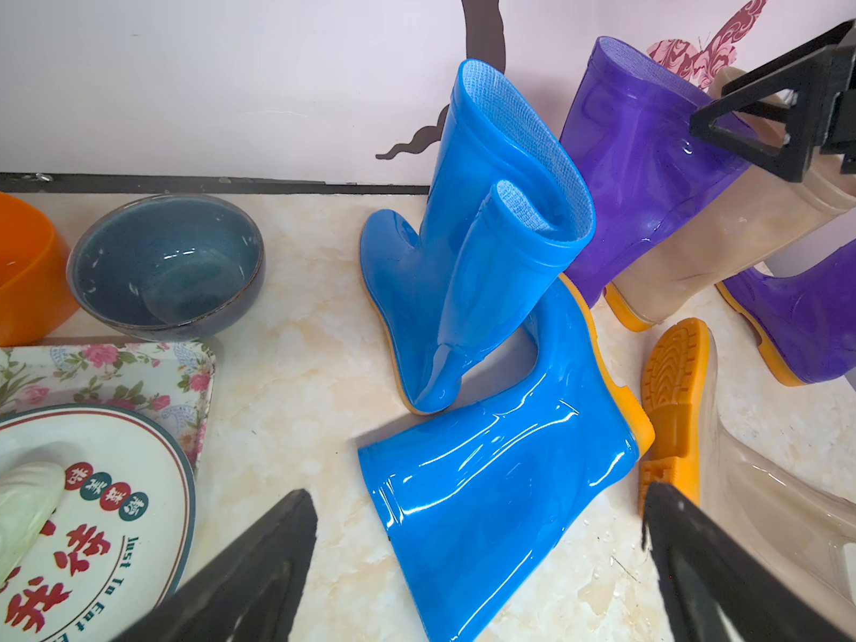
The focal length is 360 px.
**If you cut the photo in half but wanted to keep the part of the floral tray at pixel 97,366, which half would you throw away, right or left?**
right

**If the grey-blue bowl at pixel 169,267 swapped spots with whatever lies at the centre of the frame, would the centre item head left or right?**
left

